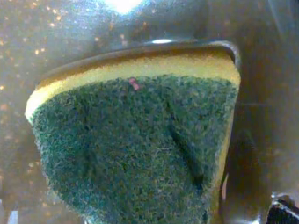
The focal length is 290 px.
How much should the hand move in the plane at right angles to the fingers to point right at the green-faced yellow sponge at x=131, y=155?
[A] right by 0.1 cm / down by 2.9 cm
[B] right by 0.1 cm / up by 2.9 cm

[B] right by 0.1 cm / up by 2.9 cm

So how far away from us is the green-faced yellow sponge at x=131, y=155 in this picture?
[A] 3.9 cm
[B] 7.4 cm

[B] 7.4 cm

